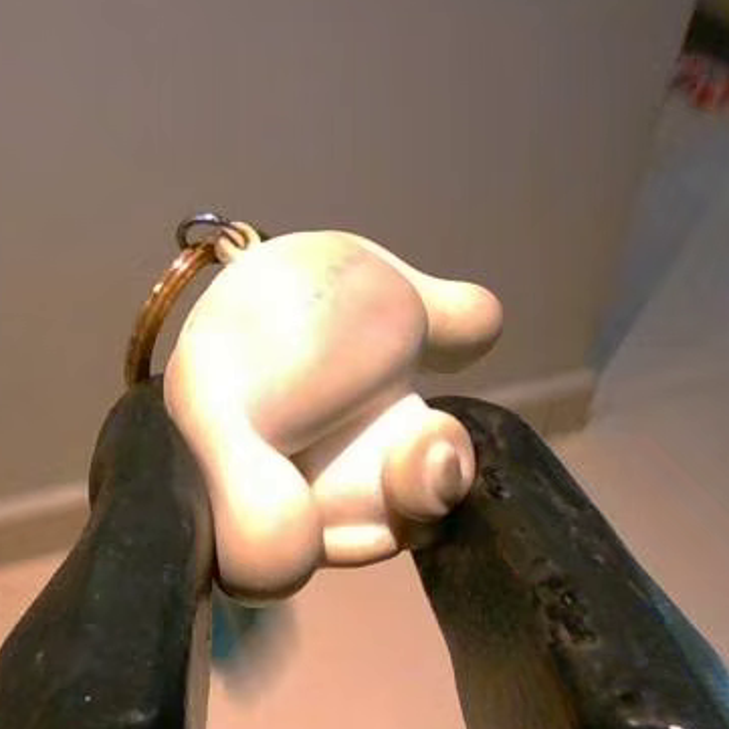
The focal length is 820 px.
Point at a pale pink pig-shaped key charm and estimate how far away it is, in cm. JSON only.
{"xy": [330, 467], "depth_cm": 8.5}
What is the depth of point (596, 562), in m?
0.067
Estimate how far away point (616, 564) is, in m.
0.067
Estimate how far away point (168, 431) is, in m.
0.085
